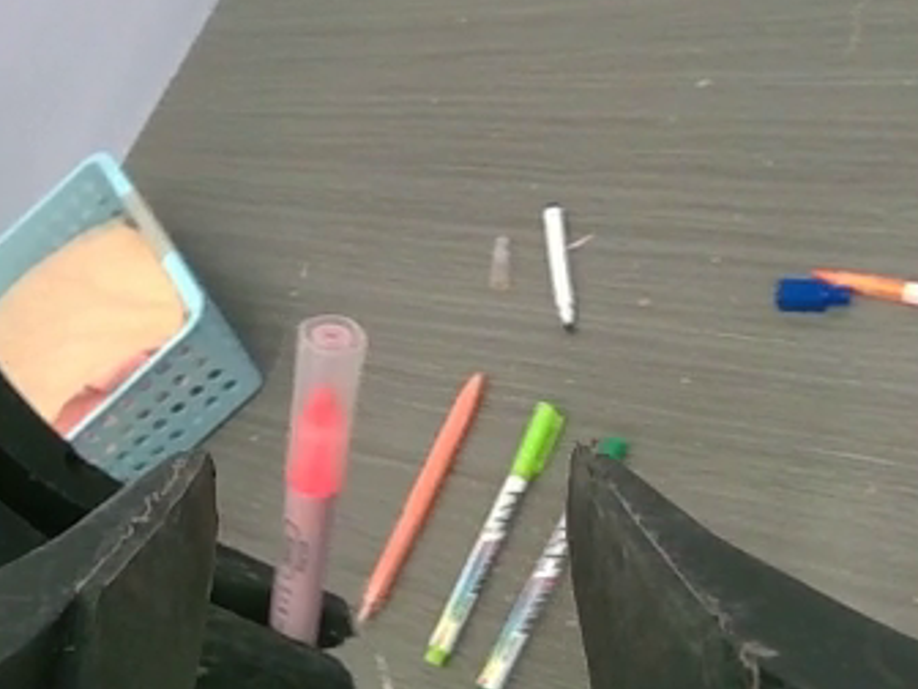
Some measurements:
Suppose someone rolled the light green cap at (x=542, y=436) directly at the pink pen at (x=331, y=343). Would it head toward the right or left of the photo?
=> Left.
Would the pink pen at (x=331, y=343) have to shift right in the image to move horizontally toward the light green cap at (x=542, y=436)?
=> Yes.
